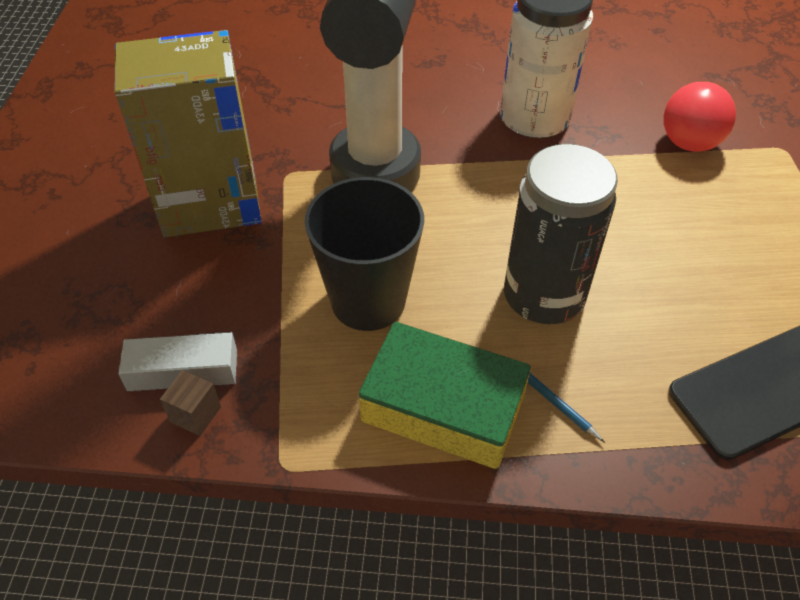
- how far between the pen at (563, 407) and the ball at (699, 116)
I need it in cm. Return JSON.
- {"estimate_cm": 33.2}
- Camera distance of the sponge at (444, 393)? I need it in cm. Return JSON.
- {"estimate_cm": 58.1}
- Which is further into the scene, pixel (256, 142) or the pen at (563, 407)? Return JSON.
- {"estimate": "pixel (256, 142)"}
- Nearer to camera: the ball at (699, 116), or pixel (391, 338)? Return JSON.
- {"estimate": "pixel (391, 338)"}
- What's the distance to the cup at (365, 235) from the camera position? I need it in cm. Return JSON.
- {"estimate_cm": 67.1}
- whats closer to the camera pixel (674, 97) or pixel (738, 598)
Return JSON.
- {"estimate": "pixel (674, 97)"}
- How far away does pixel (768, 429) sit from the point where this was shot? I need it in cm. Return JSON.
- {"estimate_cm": 60.1}
